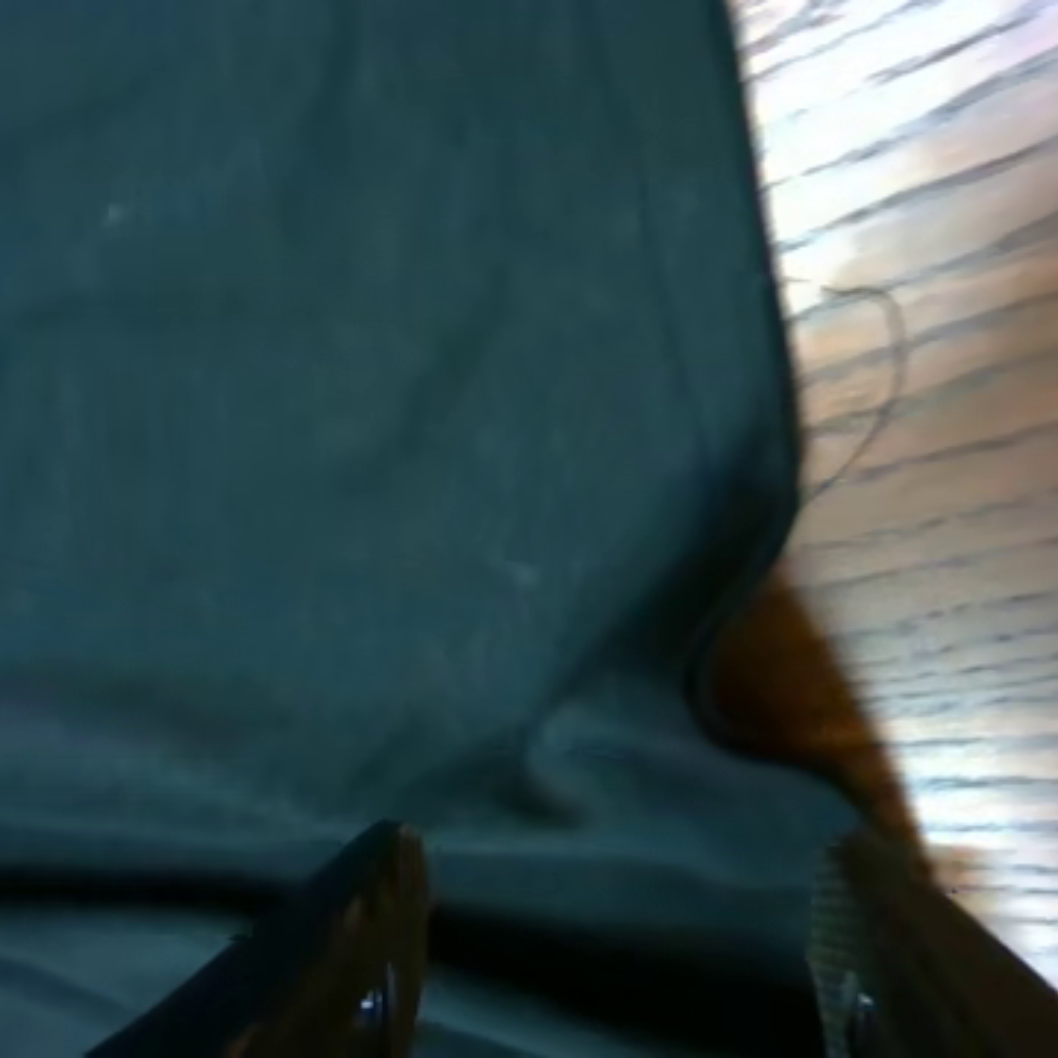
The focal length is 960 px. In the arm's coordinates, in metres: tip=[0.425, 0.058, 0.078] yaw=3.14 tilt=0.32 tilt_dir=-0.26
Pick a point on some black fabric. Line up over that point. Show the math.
Black fabric: at (242, 459)
Going straight down, the gripper lands at: (761, 568)
Offset right in the picture ≈ -0.112 m
Offset up in the picture ≈ 0.009 m
Picture right, in the arm's axes = (cos(yaw), sin(yaw)) = (cos(3.14), sin(3.14)) = (-1.000, 0.002)
Picture up, in the arm's axes = (-sin(yaw), cos(yaw)) = (-0.002, -1.000)
Move = offset right · picture right + offset up · picture up = -0.112 · (-1.000, 0.002) + 0.009 · (-0.002, -1.000) = (0.112, -0.009) m
Goal = tip + move = (0.425, 0.058) + (0.112, -0.009) = (0.537, 0.049) m
Distance to move = √(0.112² + (-0.009)²) = 0.112 m
Lined up before the move (within 0.02 m)? 0.112 ≥ 0.02, so no
